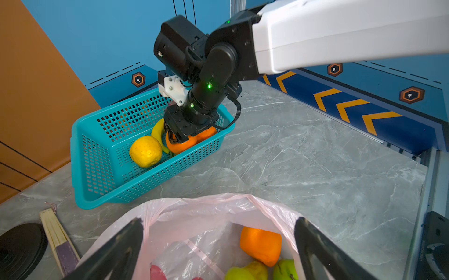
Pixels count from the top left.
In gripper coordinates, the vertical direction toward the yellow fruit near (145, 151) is down.
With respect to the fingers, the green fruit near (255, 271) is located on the right.
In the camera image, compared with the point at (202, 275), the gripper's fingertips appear higher.
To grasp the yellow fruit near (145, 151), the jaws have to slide left.
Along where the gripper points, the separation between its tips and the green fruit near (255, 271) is 8.1 centimeters.
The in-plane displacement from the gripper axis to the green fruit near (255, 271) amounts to 6.3 centimeters right and 22.5 centimeters down.
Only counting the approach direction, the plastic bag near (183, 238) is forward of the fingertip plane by 12.9 centimeters.
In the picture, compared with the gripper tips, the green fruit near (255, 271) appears lower.
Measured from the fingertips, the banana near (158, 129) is 42.5 centimeters away.
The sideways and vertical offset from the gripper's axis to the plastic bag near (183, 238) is 6.7 centimeters left and 21.3 centimeters down.
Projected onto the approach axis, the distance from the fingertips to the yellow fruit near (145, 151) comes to 27.2 centimeters.
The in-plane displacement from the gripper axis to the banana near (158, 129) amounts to 17.7 centimeters left and 10.5 centimeters down.
